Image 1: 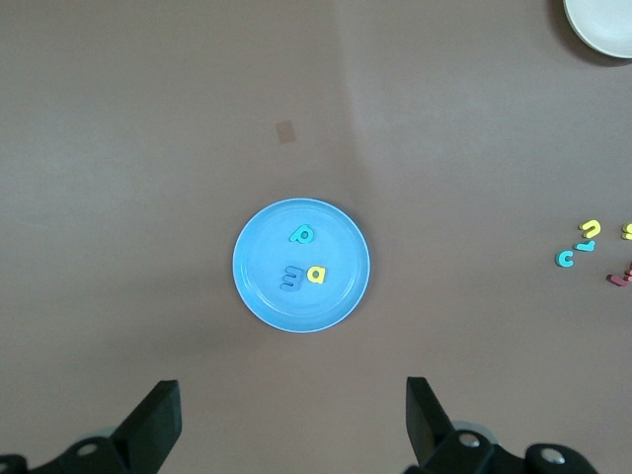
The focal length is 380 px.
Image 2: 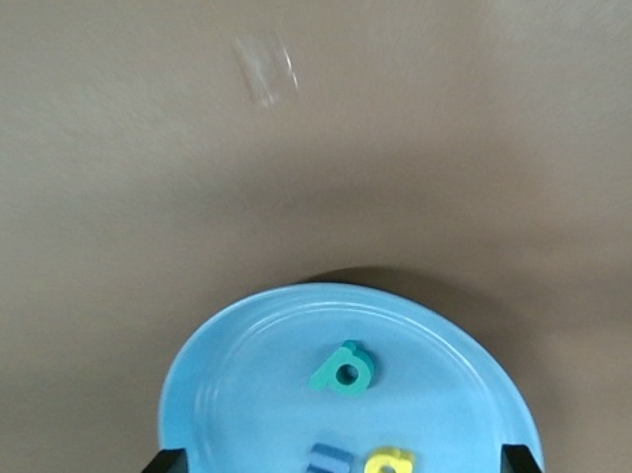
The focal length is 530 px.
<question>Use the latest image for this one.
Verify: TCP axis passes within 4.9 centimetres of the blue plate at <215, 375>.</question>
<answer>no</answer>
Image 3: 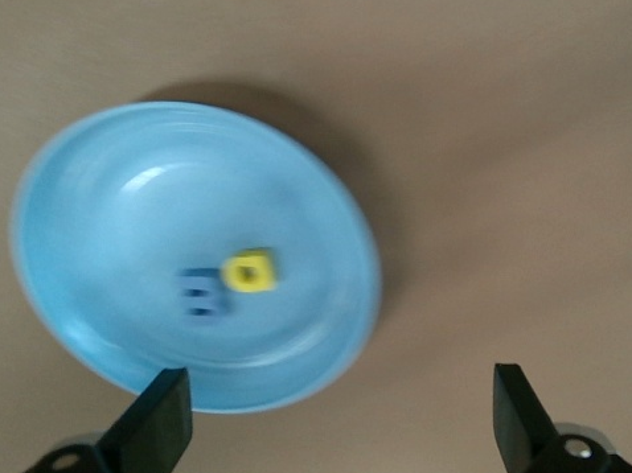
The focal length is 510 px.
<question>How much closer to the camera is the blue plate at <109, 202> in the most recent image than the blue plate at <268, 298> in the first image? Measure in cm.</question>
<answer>29.2 centimetres</answer>
